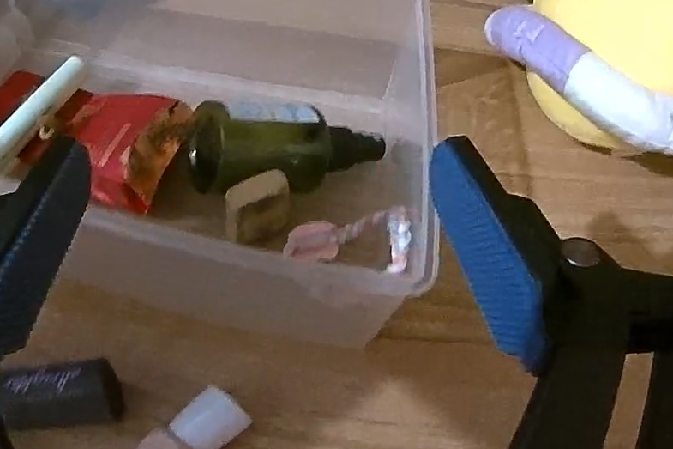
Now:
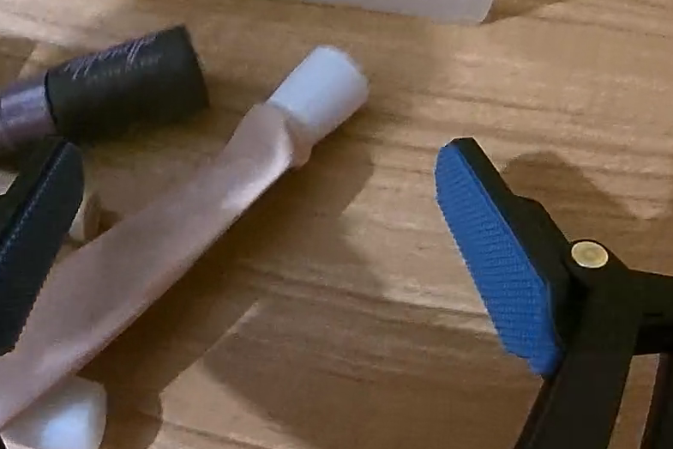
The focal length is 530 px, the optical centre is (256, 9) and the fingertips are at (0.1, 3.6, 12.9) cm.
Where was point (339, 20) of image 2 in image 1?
[238, 340]
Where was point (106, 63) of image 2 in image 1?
[40, 388]
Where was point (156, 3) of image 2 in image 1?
[79, 301]
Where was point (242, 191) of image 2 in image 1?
out of view
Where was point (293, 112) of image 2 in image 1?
[186, 440]
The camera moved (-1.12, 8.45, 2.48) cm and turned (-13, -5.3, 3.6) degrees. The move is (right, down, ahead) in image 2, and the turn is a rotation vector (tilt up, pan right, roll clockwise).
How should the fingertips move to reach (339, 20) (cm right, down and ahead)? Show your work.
Same point in image 1: (238, 340)
Lens distortion: too large to triangulate
Estimated depth ≈ 18.3 cm
Right of the camera = (x - centre x) × depth / focal length = (339 - 256) × 18.3 / 530 = 2.9 cm
Down from the camera = (y - centre y) × depth / focal length = (20 - 9) × 18.3 / 530 = 0.4 cm
Offset = (right, down, depth) - fingertips = (2.9, 0.4, 18.3) - (0.1, 3.6, 12.9) = (2.8, -3.2, 5.4) cm
Is that point where the fingertips would close? no
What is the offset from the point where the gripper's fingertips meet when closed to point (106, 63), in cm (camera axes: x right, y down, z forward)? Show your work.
Same point in image 1: (40, 388)
Lens distortion: too large to triangulate
Estimated depth ≈ 14.5 cm
Right of the camera = (x - centre x) × depth / focal length = (106 - 256) × 14.5 / 530 = -4.1 cm
Down from the camera = (y - centre y) × depth / focal length = (63 - 9) × 14.5 / 530 = 1.5 cm
Offset = (right, down, depth) - fingertips = (-4.1, 1.5, 14.5) - (0.1, 3.6, 12.9) = (-4.2, -2.1, 1.6) cm
Is that point where the fingertips would close? no
